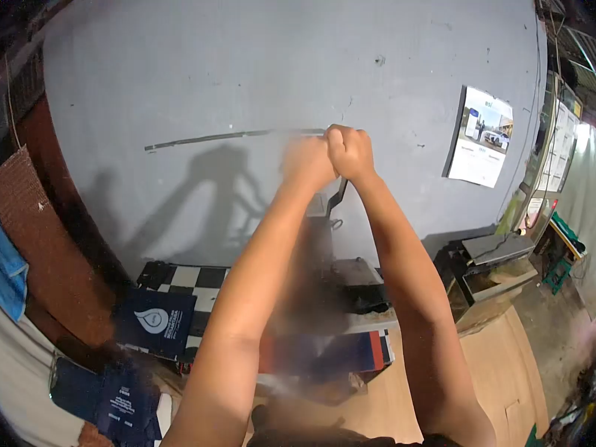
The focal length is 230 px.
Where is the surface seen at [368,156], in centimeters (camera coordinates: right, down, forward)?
(12.0, -11.4, 36.7)

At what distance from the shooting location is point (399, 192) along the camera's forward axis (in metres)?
0.969

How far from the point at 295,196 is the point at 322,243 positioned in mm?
442

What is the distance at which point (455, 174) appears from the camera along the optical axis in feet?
2.788

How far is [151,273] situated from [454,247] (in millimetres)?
1584

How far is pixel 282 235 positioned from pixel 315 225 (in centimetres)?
44.1

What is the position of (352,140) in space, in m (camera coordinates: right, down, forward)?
(0.090, -0.136, 0.350)

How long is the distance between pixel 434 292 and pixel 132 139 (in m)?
1.148

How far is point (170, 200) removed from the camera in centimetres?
92.2

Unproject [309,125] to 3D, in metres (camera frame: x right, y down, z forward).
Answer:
(0.040, -0.343, 0.751)

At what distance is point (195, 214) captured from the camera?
3.160 feet

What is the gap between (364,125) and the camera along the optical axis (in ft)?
2.474

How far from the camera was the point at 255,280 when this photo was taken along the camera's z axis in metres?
0.306

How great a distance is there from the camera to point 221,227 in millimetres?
987

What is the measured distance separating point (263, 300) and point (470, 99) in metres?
1.025

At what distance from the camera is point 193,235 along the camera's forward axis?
3.387 ft

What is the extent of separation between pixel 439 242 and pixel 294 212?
4.099ft

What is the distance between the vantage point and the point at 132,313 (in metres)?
0.781
